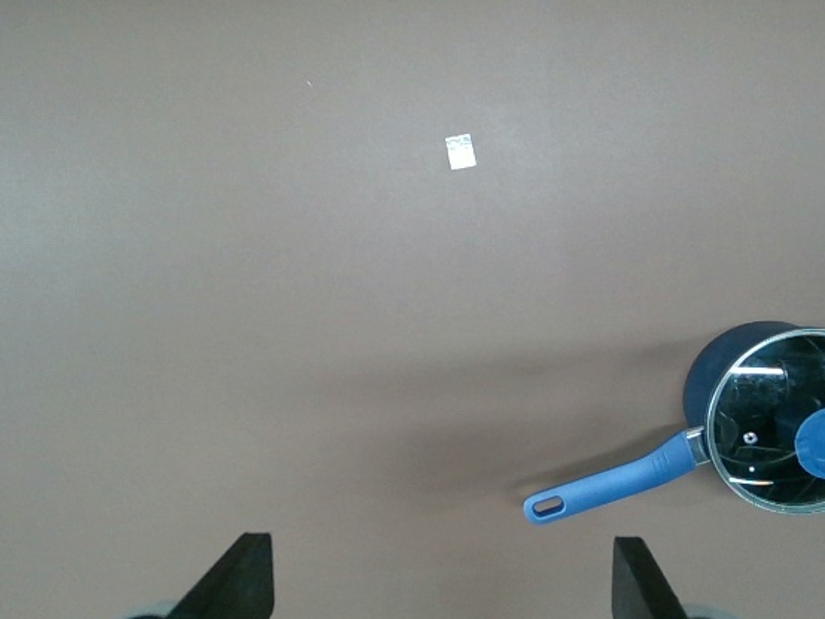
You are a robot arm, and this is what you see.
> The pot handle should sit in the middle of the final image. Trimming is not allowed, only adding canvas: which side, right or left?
right
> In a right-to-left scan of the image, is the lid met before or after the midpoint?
before
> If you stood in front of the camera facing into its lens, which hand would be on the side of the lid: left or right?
left
